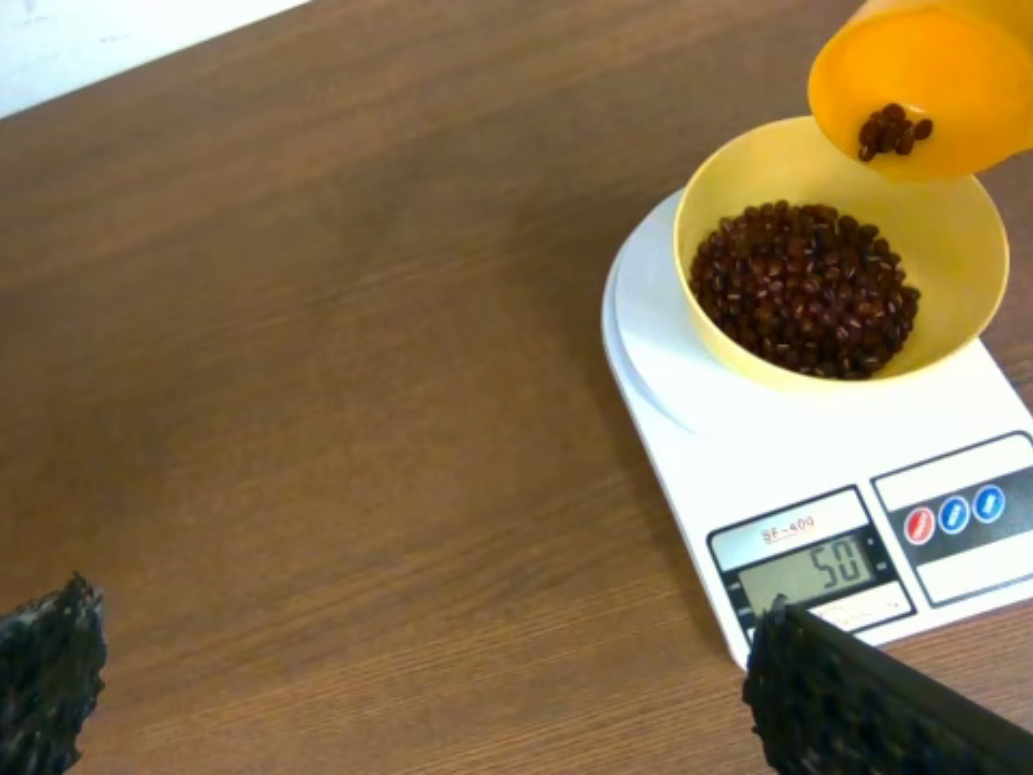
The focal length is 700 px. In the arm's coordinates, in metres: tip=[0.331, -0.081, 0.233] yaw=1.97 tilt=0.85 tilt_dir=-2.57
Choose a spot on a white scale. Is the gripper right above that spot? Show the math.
White scale: at (879, 504)
Where the gripper would land: (535, 658)
Gap right in the picture ≈ 0.148 m
Gap up in the picture ≈ 0.060 m
Picture right, in the arm's axes = (cos(yaw), sin(yaw)) = (cos(1.97), sin(1.97)) = (-0.389, 0.921)
Picture up, in the arm's axes = (-sin(yaw), cos(yaw)) = (-0.921, -0.389)
Move = gap right · picture right + gap up · picture up = 0.148 · (-0.389, 0.921) + 0.060 · (-0.921, -0.389) = (-0.113, 0.113) m
Target = tip + move = (0.331, -0.081) + (-0.113, 0.113) = (0.218, 0.032) m
Distance to move = √((-0.113)² + 0.113²) = 0.160 m
Lined up (within 0.02 m)? 0.160 ≥ 0.02, so no
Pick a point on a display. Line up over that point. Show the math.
Display: at (821, 569)
Where the gripper would land: (535, 658)
Gap right in the picture ≈ 0.121 m
Gap up in the picture ≈ 0.035 m
Picture right, in the arm's axes = (cos(yaw), sin(yaw)) = (cos(1.97), sin(1.97)) = (-0.389, 0.921)
Picture up, in the arm's axes = (-sin(yaw), cos(yaw)) = (-0.921, -0.389)
Move = gap right · picture right + gap up · picture up = 0.121 · (-0.389, 0.921) + 0.035 · (-0.921, -0.389) = (-0.079, 0.098) m
Target = tip + move = (0.331, -0.081) + (-0.079, 0.098) = (0.252, 0.017) m
Distance to move = √((-0.079)² + 0.098²) = 0.126 m
Lined up already (within 0.02 m)? 0.126 ≥ 0.02, so no
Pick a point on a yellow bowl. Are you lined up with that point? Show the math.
Yellow bowl: at (777, 162)
Where the gripper would land: (535, 658)
Gap right in the picture ≈ 0.117 m
Gap up in the picture ≈ 0.201 m
Picture right, in the arm's axes = (cos(yaw), sin(yaw)) = (cos(1.97), sin(1.97)) = (-0.389, 0.921)
Picture up, in the arm's axes = (-sin(yaw), cos(yaw)) = (-0.921, -0.389)
Move = gap right · picture right + gap up · picture up = 0.117 · (-0.389, 0.921) + 0.201 · (-0.921, -0.389) = (-0.231, 0.030) m
Target = tip + move = (0.331, -0.081) + (-0.231, 0.030) = (0.100, -0.051) m
Distance to move = √((-0.231)² + 0.030²) = 0.233 m
Lined up (within 0.02 m)? 0.233 ≥ 0.02, so no
